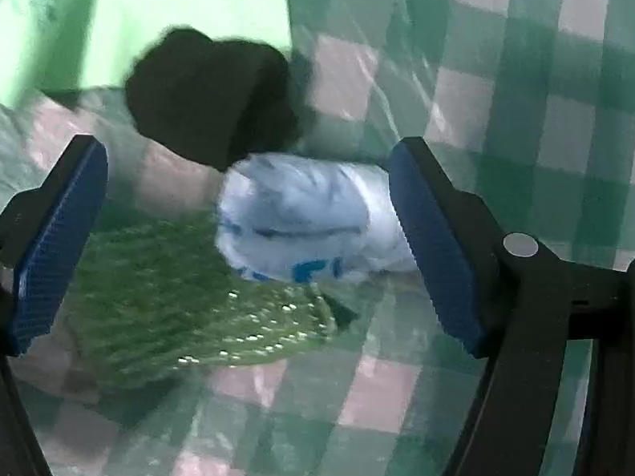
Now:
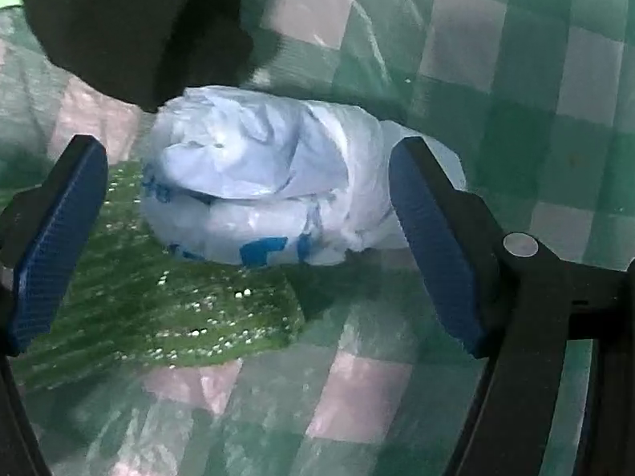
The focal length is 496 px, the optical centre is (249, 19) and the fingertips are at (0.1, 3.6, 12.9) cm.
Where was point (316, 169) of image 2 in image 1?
[346, 211]
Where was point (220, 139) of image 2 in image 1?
[276, 190]
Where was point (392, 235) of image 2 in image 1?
[402, 259]
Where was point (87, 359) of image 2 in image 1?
[165, 363]
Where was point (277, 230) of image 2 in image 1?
[318, 255]
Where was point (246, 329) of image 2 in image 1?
[292, 334]
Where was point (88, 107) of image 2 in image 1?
[166, 167]
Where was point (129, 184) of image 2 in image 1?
[204, 225]
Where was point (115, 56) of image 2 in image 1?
[199, 132]
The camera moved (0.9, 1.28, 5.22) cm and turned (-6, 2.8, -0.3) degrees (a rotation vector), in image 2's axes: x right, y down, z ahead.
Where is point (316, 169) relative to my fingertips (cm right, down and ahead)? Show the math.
In image 1: (346, 211)
Lens distortion: too large to triangulate
Depth by eye ~ 12.0 cm
Right of the camera ~ 1.7 cm
Down from the camera ~ 3.8 cm
From the fingertips = (right, down, depth) - fingertips = (1.7, 3.8, 12.0) - (0.1, 3.6, 12.9) = (1.6, 0.2, -0.9) cm
If I closed now, would that point be between the fingertips? yes
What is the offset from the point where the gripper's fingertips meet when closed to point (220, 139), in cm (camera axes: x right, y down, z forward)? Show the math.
In image 1: (276, 190)
Lens distortion: too large to triangulate
Depth by eye ~ 11.8 cm
Right of the camera = (x - centre x) * depth / focal length = (220 - 249) * 11.8 / 496 = -0.7 cm
Down from the camera = (y - centre y) * depth / focal length = (139 - 19) * 11.8 / 496 = 2.9 cm
From the fingertips = (right, down, depth) - fingertips = (-0.7, 2.9, 11.8) - (0.1, 3.6, 12.9) = (-0.8, -0.7, -1.1) cm
If I closed now, would that point be between the fingertips? yes
